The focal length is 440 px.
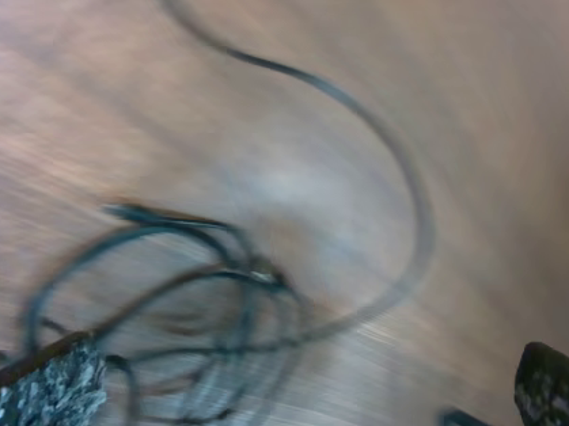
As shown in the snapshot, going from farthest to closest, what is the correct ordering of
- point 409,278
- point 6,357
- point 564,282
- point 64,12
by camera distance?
point 564,282, point 409,278, point 6,357, point 64,12

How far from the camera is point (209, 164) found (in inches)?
10.33

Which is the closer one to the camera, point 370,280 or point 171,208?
point 171,208

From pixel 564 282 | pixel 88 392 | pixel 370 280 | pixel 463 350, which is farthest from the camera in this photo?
pixel 564 282

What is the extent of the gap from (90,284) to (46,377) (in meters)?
0.181

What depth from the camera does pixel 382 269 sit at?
379mm

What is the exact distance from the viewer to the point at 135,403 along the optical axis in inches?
11.53

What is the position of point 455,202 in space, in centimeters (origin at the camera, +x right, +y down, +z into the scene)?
(16.0, -1.0, 40.2)

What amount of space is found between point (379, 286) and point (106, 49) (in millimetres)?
280

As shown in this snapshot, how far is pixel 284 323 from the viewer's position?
13.31 inches

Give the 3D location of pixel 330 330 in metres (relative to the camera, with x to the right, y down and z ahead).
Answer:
(0.039, 0.098, 0.369)

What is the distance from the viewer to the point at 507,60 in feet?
1.224

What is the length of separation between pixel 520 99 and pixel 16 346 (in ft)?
1.436

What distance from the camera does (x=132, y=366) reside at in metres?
0.282

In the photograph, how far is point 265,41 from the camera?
0.253m

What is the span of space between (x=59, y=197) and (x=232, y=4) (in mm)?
135

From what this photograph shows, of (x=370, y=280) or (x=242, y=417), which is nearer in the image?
(x=242, y=417)

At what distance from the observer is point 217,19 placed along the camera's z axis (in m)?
0.236

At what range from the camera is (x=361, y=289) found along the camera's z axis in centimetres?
37.3

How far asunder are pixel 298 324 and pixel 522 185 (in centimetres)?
29.2

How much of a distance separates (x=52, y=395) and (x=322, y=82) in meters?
0.242

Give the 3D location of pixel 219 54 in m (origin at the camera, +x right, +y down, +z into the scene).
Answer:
(-0.035, -0.087, 0.243)
